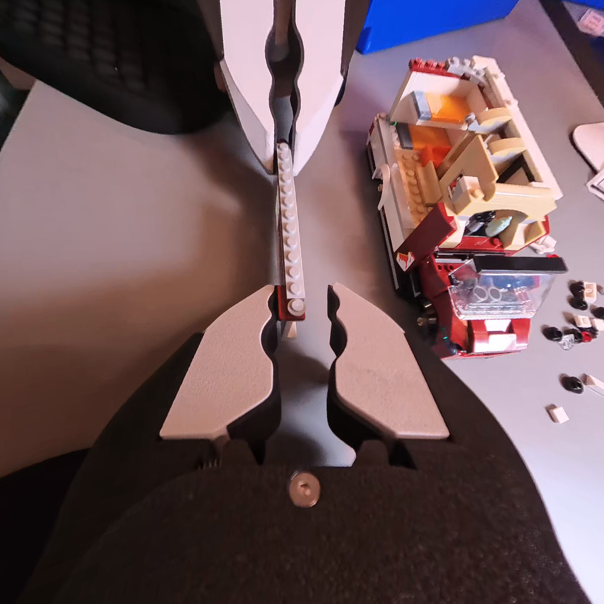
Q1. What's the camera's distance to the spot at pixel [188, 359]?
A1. About 8.4 cm

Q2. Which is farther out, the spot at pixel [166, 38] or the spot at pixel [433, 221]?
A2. The spot at pixel [166, 38]

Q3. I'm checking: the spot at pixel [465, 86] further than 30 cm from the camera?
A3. No

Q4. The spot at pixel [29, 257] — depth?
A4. About 14.9 cm

